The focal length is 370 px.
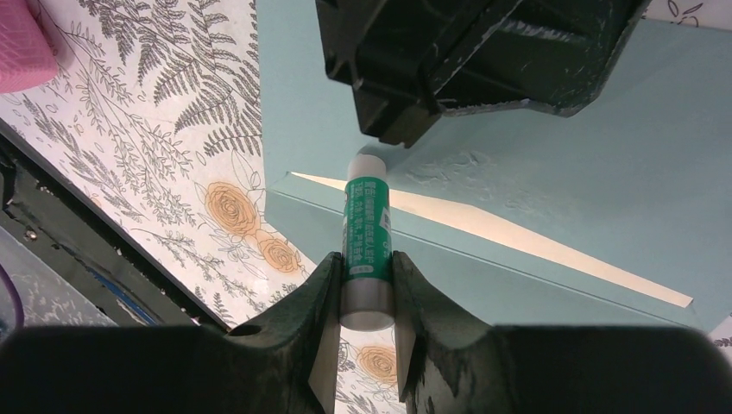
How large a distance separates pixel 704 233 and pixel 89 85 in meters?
0.318

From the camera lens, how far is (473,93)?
93 millimetres

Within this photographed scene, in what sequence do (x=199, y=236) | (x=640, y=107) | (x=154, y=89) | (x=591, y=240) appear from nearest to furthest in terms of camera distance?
(x=640, y=107) < (x=591, y=240) < (x=154, y=89) < (x=199, y=236)

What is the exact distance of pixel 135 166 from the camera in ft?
0.808

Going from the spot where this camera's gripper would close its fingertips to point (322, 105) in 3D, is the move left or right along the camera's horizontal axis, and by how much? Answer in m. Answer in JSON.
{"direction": "left", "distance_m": 0.021}

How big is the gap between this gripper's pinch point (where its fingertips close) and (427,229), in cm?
4.8

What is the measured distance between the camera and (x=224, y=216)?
0.239 meters

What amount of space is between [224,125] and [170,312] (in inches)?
8.80

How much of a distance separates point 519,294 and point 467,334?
0.132m

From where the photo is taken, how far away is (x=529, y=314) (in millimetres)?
190

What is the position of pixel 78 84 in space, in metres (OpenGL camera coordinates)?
(-0.178, 0.077, -0.226)

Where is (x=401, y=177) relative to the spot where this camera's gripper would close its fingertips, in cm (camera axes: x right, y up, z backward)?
(1.6, 3.4, -2.6)

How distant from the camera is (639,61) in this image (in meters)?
0.120

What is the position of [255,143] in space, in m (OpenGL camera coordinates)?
(-0.060, 0.036, -0.198)

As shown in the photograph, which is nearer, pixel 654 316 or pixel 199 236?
pixel 654 316

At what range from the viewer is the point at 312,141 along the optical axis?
18.4 centimetres

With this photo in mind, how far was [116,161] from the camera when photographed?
252 mm

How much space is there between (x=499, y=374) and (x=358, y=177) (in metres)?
0.125

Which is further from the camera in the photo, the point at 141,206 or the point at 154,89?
the point at 141,206

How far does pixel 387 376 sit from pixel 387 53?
0.254 metres

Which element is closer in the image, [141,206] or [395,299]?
[395,299]

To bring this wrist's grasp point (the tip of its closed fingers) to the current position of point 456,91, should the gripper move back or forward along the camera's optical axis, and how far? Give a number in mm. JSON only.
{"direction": "back", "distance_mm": 61}

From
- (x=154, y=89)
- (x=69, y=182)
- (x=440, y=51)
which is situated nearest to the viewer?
(x=440, y=51)

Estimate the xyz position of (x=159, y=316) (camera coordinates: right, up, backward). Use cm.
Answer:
(-20.1, -10.1, -35.4)

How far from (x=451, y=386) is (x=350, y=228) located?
0.094 m

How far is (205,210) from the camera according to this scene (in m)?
0.243

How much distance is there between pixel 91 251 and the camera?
332 mm
